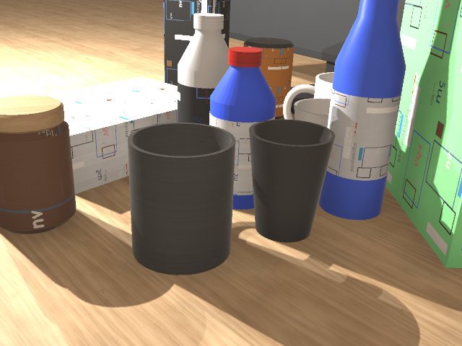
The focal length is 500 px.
How much is the width of the mug at <181, 196>? No need to be exact.
Answer:
~76 mm
length the cup at <288, 176> please
No need to be exact.
Answer:
~106 mm
I'm about to grab the cup at <288, 176>. How wide is it? No need to be exact.
Answer:
~57 mm
how far away is the jar at <35, 165> from the camera in this shot
No need to be exact.
Answer:
~393 mm
Report the depth value at the cup at <288, 176>. No need to be exact.
Answer:
~391 mm
